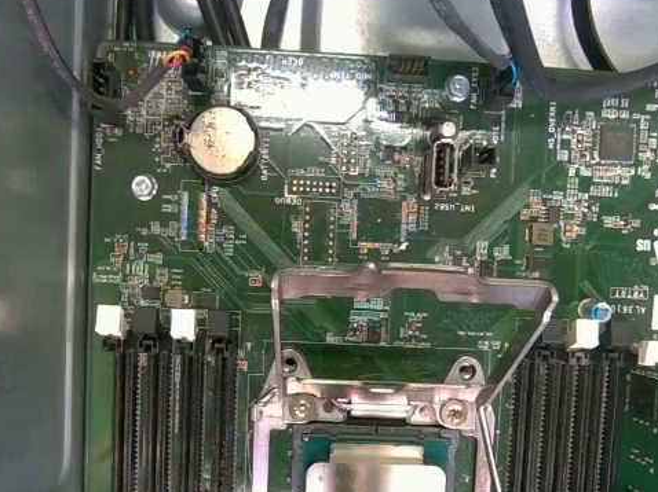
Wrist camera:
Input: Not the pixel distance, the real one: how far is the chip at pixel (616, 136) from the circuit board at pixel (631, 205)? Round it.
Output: 2 centimetres.
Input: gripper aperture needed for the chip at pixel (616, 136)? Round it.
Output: 1 centimetre.
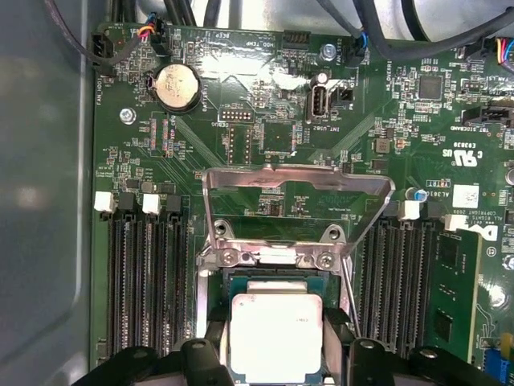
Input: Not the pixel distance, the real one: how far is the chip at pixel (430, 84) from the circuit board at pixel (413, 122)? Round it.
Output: 2 centimetres.
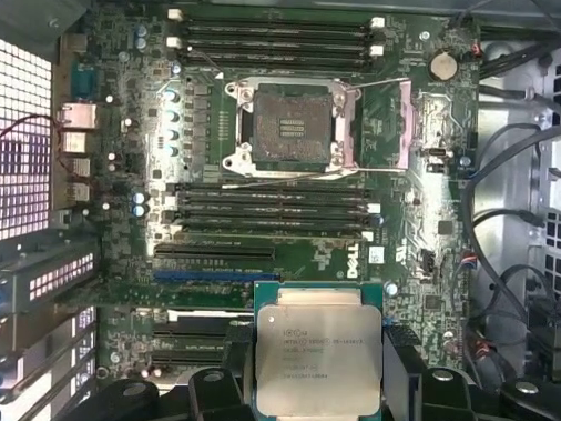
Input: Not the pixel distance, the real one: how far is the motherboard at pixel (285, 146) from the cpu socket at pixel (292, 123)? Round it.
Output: 2 centimetres.
